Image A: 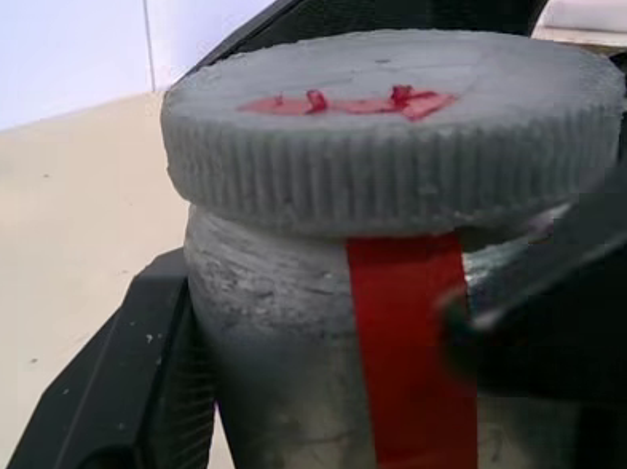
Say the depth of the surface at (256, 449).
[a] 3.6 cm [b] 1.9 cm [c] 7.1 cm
[c] 7.1 cm
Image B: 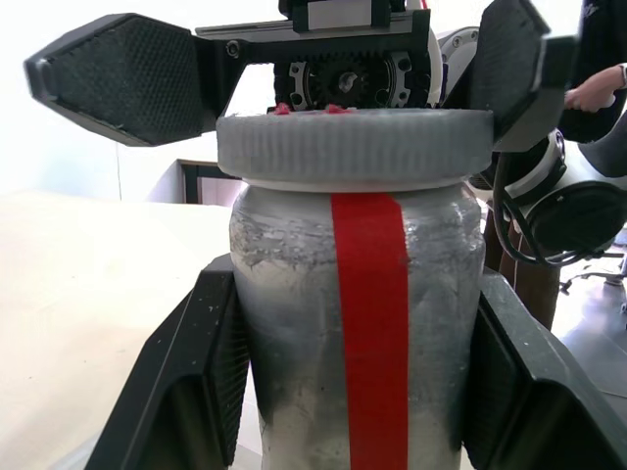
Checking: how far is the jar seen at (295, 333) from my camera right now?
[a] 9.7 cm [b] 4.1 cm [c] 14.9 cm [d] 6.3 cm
[d] 6.3 cm
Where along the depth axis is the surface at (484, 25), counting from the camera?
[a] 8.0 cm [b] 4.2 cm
[a] 8.0 cm
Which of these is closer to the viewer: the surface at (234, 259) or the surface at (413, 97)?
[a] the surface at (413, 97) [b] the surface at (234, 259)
[b] the surface at (234, 259)
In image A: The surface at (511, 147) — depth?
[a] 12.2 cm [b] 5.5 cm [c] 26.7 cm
[b] 5.5 cm
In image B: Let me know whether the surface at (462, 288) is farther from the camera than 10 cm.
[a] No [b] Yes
[a] No
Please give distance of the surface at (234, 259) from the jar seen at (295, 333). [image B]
1.8 cm
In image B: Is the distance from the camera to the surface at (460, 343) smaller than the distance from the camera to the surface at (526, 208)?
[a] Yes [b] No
[a] Yes
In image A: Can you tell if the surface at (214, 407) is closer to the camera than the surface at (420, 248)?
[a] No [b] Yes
[a] No
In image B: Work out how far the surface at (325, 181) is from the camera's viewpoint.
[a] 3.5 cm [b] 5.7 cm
[b] 5.7 cm
